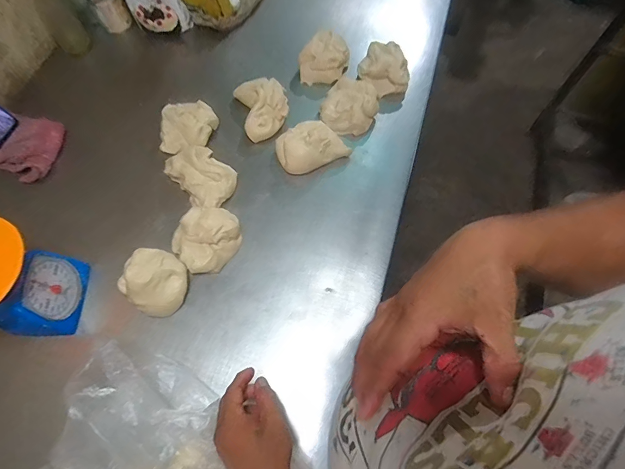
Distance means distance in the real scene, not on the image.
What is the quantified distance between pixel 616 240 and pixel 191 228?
1.894 ft

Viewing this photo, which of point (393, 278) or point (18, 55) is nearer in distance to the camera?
point (18, 55)

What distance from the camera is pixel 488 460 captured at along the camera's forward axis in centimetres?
21.6

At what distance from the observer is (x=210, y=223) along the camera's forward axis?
0.654 m

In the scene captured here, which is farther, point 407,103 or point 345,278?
point 407,103

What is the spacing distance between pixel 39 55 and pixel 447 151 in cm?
152.0

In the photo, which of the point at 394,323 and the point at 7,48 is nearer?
the point at 394,323

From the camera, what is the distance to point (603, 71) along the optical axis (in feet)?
4.977

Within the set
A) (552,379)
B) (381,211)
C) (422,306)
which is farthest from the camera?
(381,211)

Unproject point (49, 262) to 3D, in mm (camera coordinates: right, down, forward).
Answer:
(-423, 45, 619)

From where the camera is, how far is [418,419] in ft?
0.988

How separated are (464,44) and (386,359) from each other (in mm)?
2047

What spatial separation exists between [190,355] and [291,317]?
6.85 inches

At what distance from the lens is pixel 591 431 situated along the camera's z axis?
186mm

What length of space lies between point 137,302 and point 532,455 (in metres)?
0.571

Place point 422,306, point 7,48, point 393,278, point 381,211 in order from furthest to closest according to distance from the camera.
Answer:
point 393,278 → point 7,48 → point 381,211 → point 422,306

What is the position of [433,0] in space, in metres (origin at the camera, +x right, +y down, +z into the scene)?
(0.312, -0.603, 0.997)

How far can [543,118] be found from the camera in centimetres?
173.2

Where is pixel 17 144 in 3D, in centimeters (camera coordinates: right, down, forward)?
(-59.6, -18.3, 77.9)

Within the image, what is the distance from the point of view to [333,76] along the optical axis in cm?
84.9

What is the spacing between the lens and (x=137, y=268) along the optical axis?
0.613m

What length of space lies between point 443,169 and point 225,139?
47.73 inches

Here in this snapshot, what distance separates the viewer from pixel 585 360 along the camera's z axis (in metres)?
0.217
